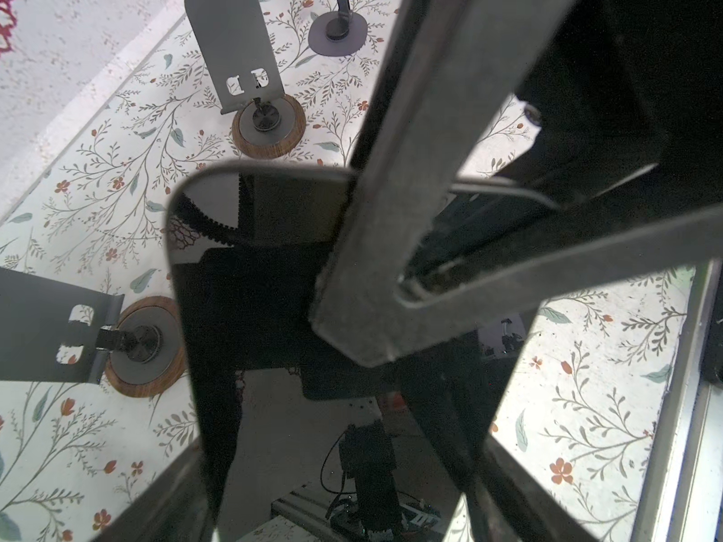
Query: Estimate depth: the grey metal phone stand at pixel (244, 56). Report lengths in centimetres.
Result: 29.4
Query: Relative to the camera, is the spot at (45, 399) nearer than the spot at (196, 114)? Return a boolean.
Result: True
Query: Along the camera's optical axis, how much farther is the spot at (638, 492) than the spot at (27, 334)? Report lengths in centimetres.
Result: 5.2
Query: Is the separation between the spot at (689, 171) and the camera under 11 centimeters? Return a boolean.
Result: True
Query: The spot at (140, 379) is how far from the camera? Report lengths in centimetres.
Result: 28.3
